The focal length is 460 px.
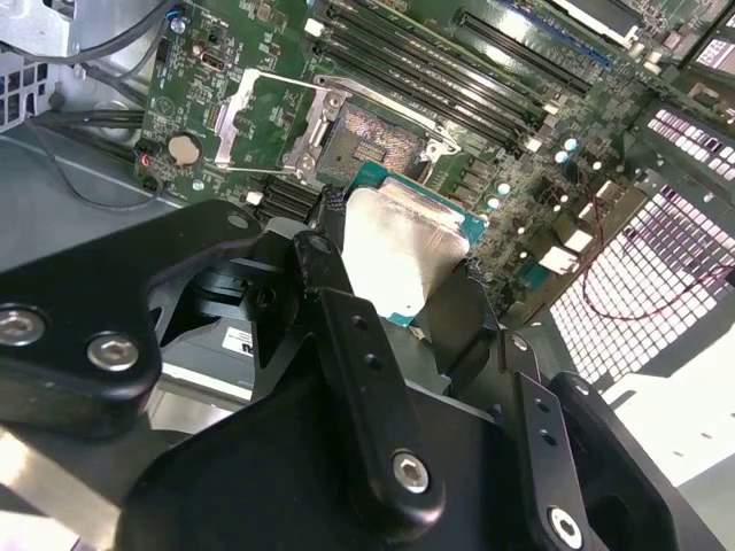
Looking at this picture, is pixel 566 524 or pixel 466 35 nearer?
pixel 566 524

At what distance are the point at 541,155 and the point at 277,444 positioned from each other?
0.950ft

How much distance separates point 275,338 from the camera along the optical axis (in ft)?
0.343

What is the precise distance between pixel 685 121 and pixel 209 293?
0.274 metres

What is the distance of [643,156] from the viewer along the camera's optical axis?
287 mm

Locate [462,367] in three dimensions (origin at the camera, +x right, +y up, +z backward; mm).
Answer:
(25, -25, -119)

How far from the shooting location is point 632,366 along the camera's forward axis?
9.78 inches

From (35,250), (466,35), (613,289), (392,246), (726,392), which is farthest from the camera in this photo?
(726,392)

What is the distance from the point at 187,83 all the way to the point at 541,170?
0.237 m

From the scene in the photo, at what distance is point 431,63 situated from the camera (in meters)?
0.270

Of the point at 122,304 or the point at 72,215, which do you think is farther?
the point at 72,215

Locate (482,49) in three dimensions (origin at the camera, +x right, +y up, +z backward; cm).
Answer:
(6.9, 13.1, -26.5)

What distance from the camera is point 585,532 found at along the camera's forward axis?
0.066 meters

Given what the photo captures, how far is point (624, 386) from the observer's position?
237mm

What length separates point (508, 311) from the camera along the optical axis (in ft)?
1.157

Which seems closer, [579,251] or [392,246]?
[392,246]

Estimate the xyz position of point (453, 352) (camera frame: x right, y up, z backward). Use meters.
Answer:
(0.024, -0.022, -0.127)

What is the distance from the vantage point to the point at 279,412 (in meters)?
0.070

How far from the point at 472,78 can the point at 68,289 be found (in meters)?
0.264

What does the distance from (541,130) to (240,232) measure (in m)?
0.235

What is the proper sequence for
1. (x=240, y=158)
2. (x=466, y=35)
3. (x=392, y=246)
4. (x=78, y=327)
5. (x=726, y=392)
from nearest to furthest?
(x=78, y=327), (x=392, y=246), (x=466, y=35), (x=240, y=158), (x=726, y=392)

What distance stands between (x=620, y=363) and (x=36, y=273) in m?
0.277

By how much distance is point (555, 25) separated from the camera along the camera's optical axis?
25.1cm
